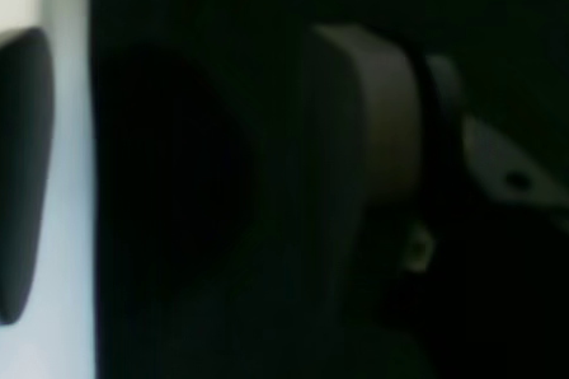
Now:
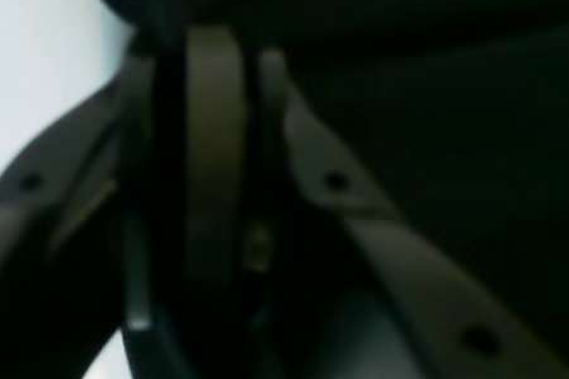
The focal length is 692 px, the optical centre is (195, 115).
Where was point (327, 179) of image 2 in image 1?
on the gripper
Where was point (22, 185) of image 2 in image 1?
on the gripper
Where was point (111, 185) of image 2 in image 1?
on the gripper
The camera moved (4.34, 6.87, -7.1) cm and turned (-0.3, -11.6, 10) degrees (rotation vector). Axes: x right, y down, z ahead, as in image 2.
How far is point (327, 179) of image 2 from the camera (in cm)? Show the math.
In image 1: it moves with the camera, so can't triangulate
Depth by eye ≈ 8.8 cm
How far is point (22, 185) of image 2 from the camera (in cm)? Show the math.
In image 1: it moves with the camera, so can't triangulate
Depth by eye ≈ 8.8 cm
